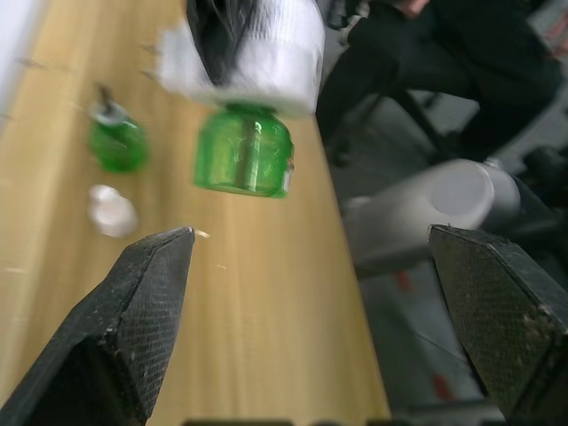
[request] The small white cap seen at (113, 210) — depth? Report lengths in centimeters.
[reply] 25.5
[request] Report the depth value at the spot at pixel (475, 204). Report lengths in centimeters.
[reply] 34.7
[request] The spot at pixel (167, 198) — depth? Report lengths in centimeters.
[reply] 29.7
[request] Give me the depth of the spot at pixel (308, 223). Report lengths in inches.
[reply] 12.1
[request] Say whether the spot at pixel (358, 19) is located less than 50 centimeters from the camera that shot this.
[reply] no
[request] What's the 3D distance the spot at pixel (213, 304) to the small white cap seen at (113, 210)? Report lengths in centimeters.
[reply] 10.0
